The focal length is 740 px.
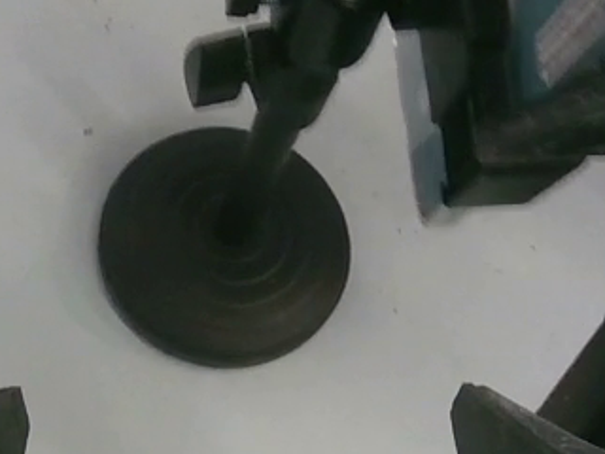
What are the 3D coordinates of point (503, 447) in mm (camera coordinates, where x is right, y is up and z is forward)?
(32, -35, 117)

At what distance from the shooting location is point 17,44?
340 mm

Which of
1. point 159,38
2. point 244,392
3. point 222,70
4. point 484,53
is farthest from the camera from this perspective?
point 159,38

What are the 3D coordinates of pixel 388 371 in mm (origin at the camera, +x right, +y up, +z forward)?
(41, -69, 351)

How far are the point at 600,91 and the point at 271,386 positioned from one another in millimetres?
224

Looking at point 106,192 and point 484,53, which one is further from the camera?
point 106,192

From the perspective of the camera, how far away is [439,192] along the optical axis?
0.579 feet

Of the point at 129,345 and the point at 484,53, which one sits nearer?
the point at 484,53

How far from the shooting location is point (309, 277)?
0.34 m

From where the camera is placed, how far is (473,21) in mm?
156

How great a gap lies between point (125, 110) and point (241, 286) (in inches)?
3.98

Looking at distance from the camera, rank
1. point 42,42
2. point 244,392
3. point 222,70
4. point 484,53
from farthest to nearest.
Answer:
point 42,42, point 244,392, point 222,70, point 484,53

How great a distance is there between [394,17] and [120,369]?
192 millimetres

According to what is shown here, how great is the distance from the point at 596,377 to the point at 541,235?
0.08 m

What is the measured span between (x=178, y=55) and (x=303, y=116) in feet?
0.56

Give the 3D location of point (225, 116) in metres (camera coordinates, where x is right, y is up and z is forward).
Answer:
(-0.038, 0.054, 0.366)

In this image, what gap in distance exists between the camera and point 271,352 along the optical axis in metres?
0.32

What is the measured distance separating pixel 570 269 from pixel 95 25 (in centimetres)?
27.9

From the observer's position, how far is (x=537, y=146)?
14.5 cm

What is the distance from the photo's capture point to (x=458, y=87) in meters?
0.16

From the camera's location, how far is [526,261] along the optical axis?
1.327 ft

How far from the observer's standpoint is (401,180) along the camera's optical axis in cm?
39.3

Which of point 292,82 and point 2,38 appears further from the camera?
point 2,38
